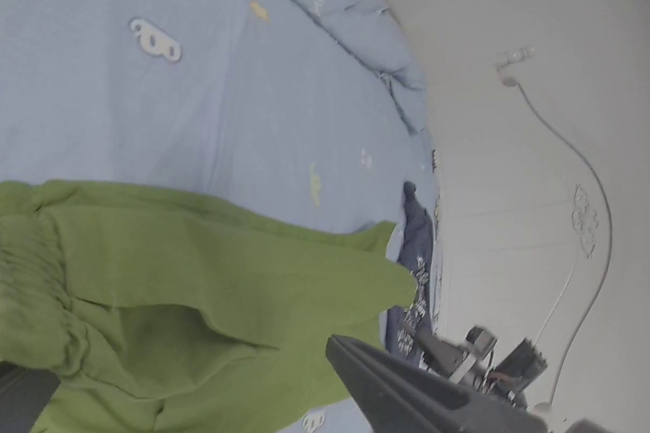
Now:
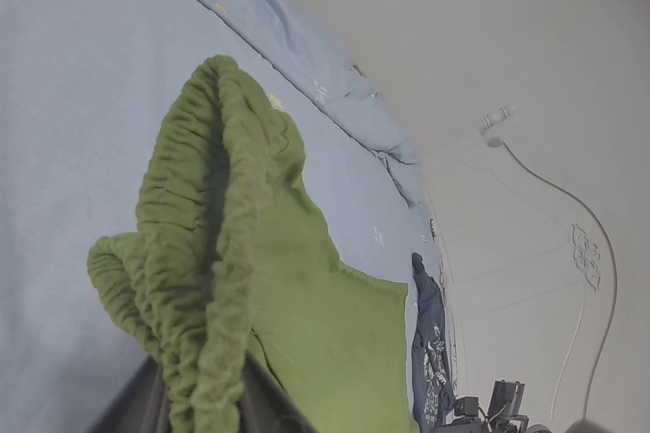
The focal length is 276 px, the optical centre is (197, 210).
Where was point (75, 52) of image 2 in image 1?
out of view
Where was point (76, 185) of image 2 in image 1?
[29, 108]
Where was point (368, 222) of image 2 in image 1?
[357, 143]
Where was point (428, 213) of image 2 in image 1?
[431, 142]
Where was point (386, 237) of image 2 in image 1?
[377, 161]
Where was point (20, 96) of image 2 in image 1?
out of view
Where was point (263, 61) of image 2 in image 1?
out of view
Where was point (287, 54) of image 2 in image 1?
out of view
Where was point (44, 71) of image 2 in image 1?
out of view
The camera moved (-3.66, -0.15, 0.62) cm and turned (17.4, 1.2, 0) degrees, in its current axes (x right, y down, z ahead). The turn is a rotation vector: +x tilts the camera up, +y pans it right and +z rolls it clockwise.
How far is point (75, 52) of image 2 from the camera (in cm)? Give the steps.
Same point in image 1: out of view, so can't triangulate
Estimated depth ~ 18.6 cm
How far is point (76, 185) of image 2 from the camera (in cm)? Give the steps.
Same point in image 1: (29, 108)
Lens distortion: too large to triangulate
Estimated depth ~ 15.3 cm
